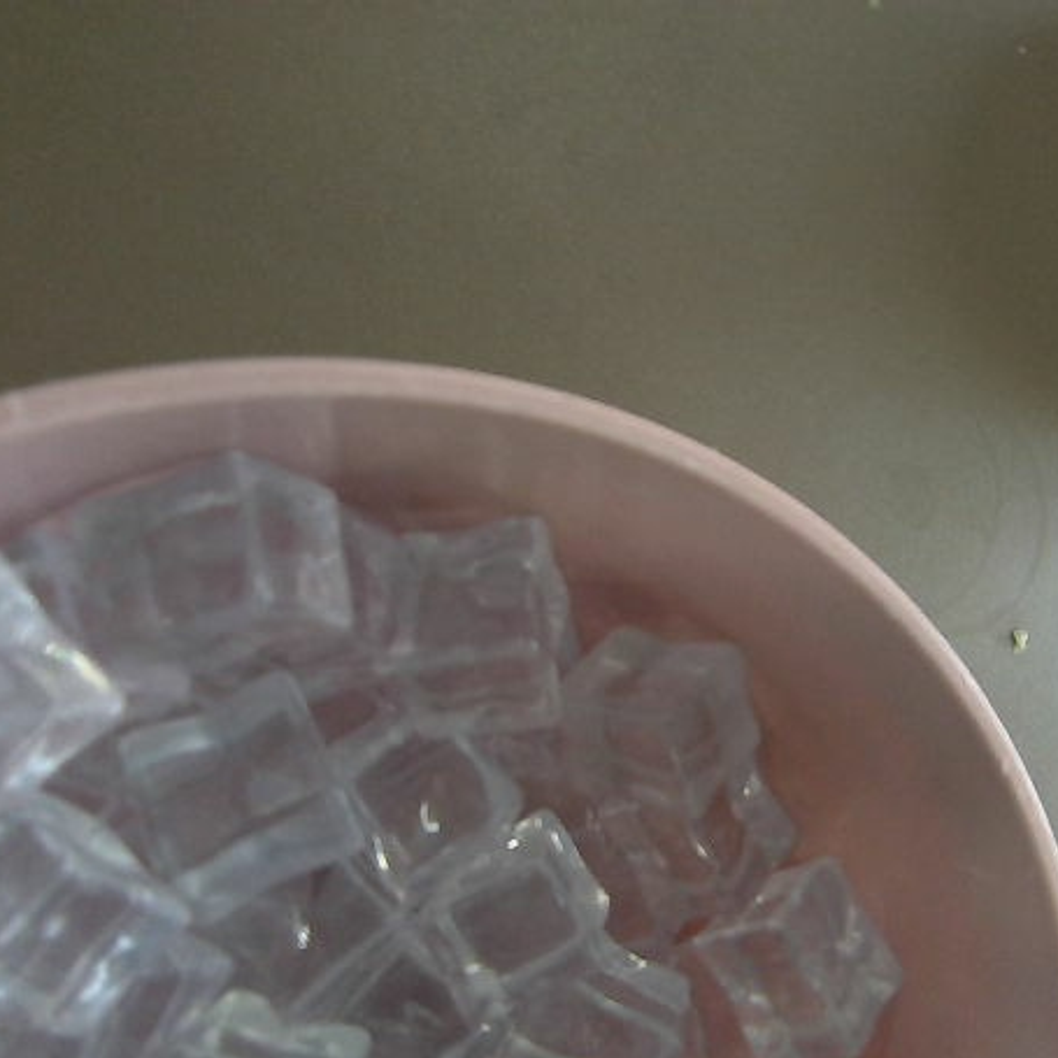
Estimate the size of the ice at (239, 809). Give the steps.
Real span ≈ 2.6 cm
Endpoints: (198, 718), (274, 887)
Span in the image = √((274 − 198)² + (887 − 718)²) = 185 px
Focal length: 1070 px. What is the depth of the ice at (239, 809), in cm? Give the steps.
Distance = focal length × real span / span in the image = 1070 × 2.6 / 185 = 15.0 cm
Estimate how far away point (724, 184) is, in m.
0.23
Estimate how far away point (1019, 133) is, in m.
0.27
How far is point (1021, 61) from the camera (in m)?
0.27
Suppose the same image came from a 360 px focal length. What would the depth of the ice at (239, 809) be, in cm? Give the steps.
Distance = focal length × real span / span in the image = 360 × 2.6 / 185 = 5.1 cm
